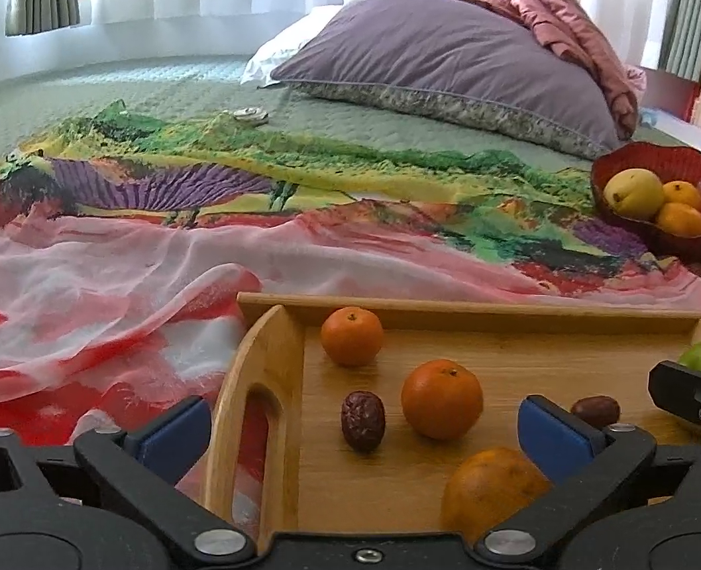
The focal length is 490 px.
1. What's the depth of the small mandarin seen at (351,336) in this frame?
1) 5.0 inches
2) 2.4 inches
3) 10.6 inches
3
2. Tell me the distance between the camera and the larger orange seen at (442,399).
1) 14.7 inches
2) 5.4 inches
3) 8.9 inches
3
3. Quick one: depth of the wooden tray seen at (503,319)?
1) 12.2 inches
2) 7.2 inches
1
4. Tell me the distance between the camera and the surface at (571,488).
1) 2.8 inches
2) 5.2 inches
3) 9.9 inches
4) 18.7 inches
1
